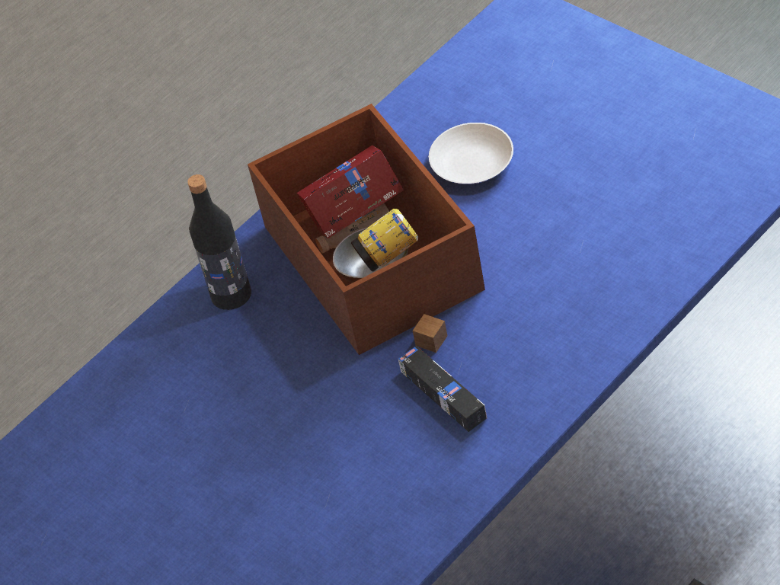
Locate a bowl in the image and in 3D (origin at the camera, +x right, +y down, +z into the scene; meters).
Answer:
[471, 153], at (0.154, -0.265, 3.943)

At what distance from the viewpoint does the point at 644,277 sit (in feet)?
12.09

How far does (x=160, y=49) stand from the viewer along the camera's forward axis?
5.24 meters

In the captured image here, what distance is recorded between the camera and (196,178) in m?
3.58

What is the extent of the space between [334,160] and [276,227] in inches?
6.94

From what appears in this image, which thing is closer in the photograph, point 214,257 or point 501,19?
point 214,257

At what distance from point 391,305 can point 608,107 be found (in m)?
0.67

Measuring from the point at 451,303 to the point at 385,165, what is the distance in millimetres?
281

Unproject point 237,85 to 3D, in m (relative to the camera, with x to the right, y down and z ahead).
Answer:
(-0.376, -0.510, 5.105)

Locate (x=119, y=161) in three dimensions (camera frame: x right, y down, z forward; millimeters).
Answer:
(-650, -316, 4989)

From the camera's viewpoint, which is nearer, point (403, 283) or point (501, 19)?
point (403, 283)

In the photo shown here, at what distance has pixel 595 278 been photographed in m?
3.70

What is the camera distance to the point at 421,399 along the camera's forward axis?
3.58m

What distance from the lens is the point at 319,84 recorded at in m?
5.07

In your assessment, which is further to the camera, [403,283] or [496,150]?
[496,150]

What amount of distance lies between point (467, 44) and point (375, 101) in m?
0.87

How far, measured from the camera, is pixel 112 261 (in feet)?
15.66

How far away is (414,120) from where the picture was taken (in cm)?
403.0
